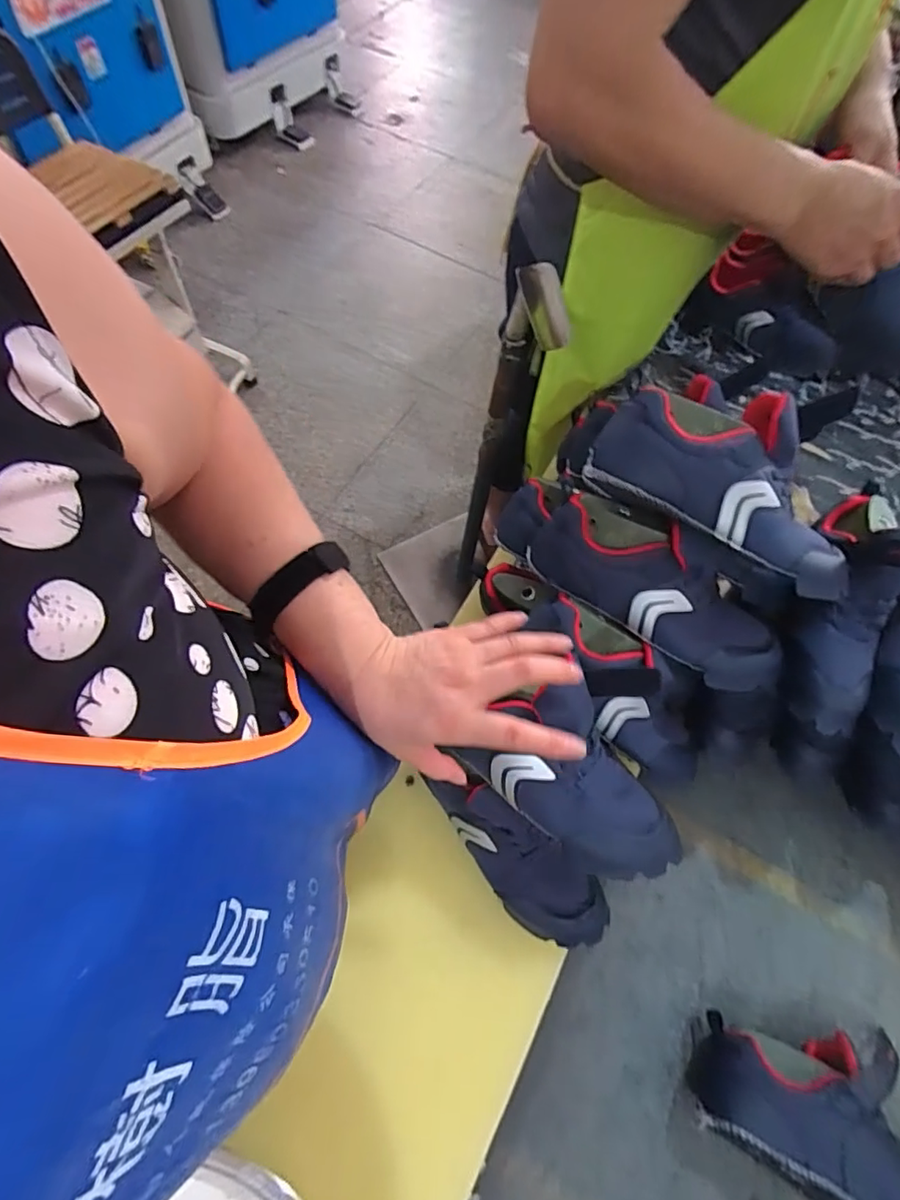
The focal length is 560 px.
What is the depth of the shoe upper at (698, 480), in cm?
48.5
